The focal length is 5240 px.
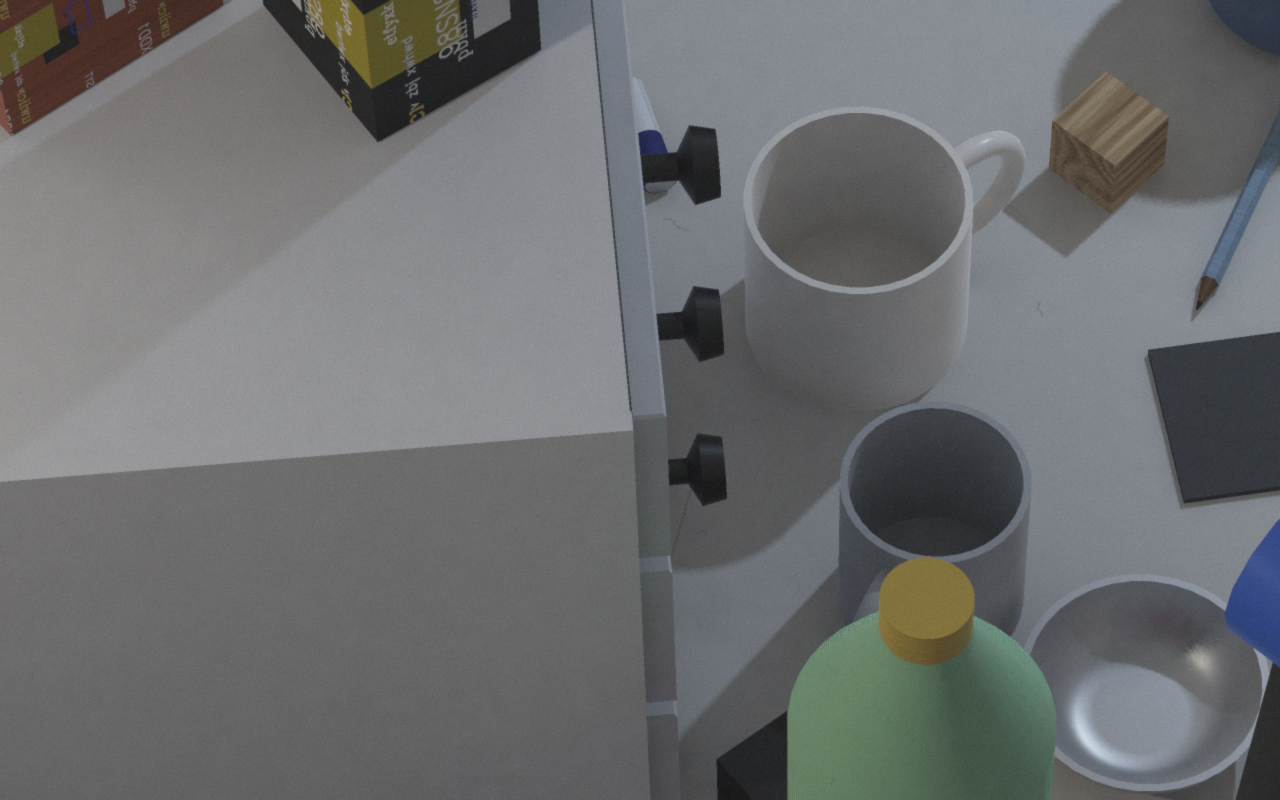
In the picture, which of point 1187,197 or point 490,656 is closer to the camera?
point 490,656

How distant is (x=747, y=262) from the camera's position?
79.97 inches

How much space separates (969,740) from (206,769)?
0.317m

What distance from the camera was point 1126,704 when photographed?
197.8 cm

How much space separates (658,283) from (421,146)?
34.6 cm

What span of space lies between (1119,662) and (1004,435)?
0.104 m

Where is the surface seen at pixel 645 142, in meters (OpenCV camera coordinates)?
(0.002, -0.104, 2.115)

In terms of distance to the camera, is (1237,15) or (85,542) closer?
(85,542)

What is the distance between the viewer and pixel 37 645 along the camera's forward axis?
177.7 cm

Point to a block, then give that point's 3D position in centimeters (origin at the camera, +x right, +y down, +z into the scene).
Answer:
(1108, 142), at (18.6, -10.2, 208.6)

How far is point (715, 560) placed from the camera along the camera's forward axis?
2022 mm

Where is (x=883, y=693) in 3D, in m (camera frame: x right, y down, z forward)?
(0.077, 0.093, 1.669)

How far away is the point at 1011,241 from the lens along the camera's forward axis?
210.1cm

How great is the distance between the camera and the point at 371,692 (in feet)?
5.976

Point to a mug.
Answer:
(935, 507)

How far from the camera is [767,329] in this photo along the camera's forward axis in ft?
6.698

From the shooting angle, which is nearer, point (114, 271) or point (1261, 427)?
point (114, 271)

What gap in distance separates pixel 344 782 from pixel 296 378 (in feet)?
0.712

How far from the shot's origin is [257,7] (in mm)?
1794
